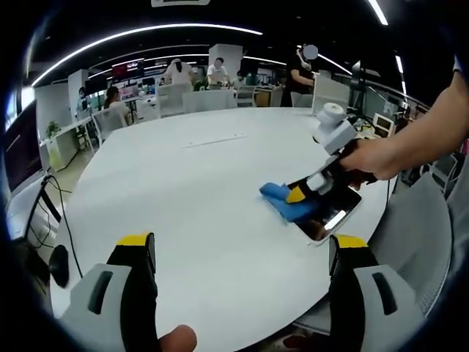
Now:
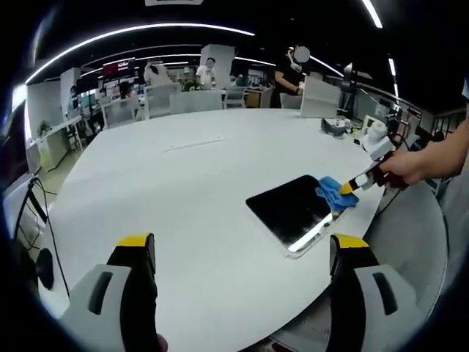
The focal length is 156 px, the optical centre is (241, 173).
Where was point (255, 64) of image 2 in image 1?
[264, 63]
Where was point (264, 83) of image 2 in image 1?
[273, 82]
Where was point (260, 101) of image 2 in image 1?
[270, 100]
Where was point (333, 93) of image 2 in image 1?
[342, 91]
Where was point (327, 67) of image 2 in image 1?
[336, 65]
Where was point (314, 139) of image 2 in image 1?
hidden
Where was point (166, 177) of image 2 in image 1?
[184, 174]
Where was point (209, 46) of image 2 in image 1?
[217, 46]
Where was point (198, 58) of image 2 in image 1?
[207, 58]
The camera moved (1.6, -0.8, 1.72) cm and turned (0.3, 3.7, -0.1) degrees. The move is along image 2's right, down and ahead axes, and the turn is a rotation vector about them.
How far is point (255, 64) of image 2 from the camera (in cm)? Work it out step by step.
Match in image 1: (264, 63)
Lens distortion: too large to triangulate
Estimated depth ≈ 463.4 cm
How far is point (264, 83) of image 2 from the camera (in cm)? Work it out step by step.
Match in image 1: (273, 82)
Lens distortion: too large to triangulate
Estimated depth ≈ 502.4 cm
